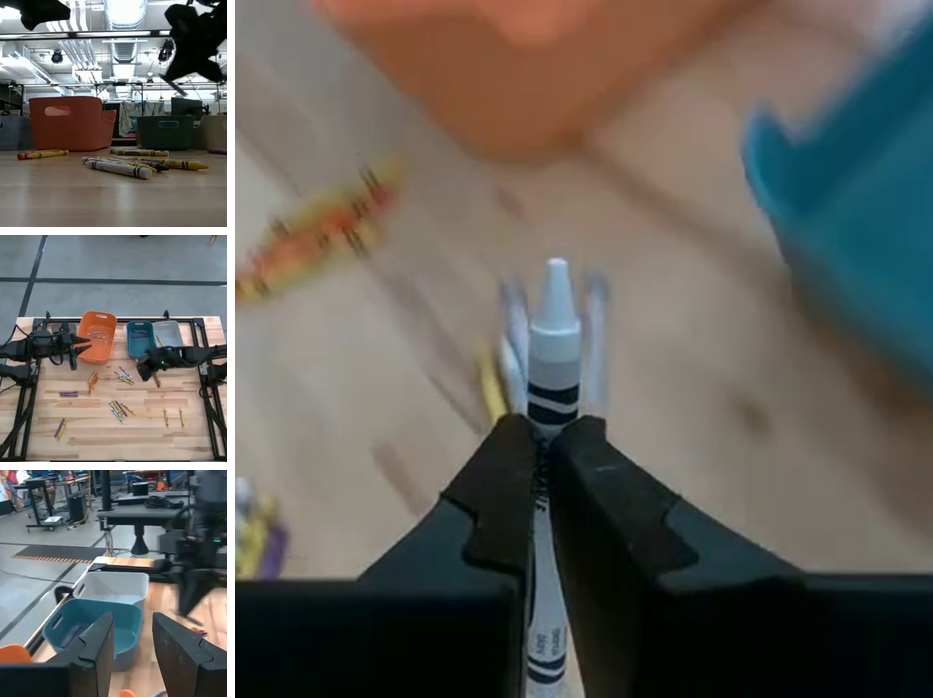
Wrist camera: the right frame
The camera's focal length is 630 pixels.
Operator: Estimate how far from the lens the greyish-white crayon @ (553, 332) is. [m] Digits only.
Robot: 0.102
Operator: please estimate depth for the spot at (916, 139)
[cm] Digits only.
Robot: 25.2
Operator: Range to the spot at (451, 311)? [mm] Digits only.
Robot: 288
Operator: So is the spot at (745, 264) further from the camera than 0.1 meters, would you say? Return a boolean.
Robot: True
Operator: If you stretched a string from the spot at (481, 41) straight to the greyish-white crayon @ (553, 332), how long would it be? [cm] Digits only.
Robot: 16.2
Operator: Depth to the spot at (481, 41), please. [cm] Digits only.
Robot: 21.9
